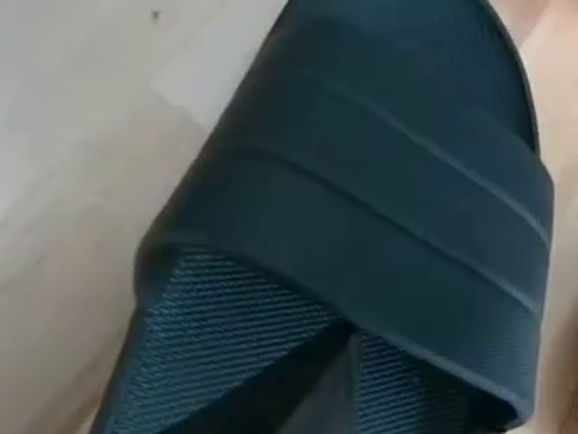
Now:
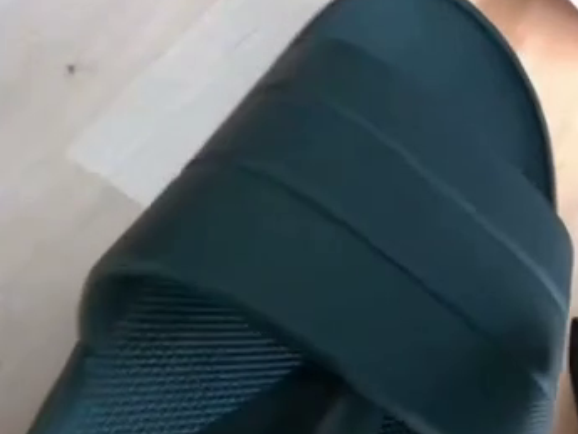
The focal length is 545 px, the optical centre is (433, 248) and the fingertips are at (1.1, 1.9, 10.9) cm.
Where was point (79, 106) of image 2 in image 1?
[162, 46]
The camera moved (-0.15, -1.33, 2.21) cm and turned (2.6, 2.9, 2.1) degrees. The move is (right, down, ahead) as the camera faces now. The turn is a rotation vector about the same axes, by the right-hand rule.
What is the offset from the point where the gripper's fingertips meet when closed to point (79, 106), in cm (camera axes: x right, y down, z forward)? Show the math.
In image 1: (162, 46)
Lens distortion: small
With the camera's turn undone = (162, 46) rotated by (-2.6, -2.9, -2.1) degrees = (124, 79)
Parallax in x = 124 - 79 = 45 px
Pixels from centre = 124 - 433 = -309 px
Depth = (focal length * move right - pixels from centre * move ahead) / parallax = (545 * (-0.15) - (-309) * 2.21) / 45 = (-81.75 - (-682.89)) / 45 = 601.14 / 45 = 13.4 cm
Right of the camera = (x - centre x) * depth / focal length = (79 - 433) * 13.4 / 545 = -8.7 cm
Down from the camera = (y - centre y) * depth / focal length = (106 - 248) * 13.4 / 545 = -3.5 cm
Offset = (right, down, depth) - fingertips = (-8.7, -3.5, 13.4) - (1.1, 1.9, 10.9) = (-9.8, -5.4, 2.5) cm
Would closing now pinch that exact spot? no
